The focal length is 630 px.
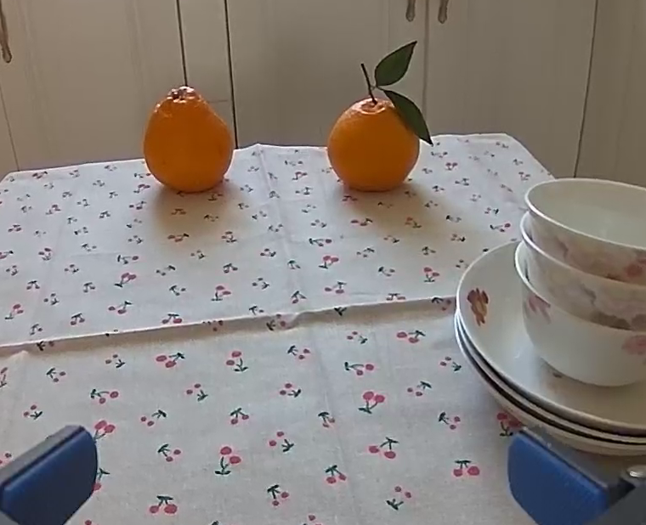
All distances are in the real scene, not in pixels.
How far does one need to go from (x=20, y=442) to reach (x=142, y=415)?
0.072 meters

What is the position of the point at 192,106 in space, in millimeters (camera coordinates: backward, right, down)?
(-531, -112, -135)

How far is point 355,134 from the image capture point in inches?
21.45

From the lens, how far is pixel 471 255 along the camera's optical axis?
0.474m

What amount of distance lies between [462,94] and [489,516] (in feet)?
3.589

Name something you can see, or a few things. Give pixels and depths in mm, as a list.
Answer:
- table (226,307): 422 mm

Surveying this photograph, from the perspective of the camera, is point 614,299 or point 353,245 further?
point 353,245

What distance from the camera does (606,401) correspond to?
32.3cm

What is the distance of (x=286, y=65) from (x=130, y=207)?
2.324 feet

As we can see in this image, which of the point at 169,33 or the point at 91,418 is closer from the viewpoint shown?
the point at 91,418

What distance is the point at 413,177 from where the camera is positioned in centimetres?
59.4

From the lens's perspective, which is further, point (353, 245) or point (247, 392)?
point (353, 245)

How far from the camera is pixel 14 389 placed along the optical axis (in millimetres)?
350

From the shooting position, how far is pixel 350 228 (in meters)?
0.510

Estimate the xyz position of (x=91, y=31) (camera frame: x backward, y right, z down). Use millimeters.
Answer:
(-1066, -424, -430)

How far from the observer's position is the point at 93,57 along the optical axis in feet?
3.580

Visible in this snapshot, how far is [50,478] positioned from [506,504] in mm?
234

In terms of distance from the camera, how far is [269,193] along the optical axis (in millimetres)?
564
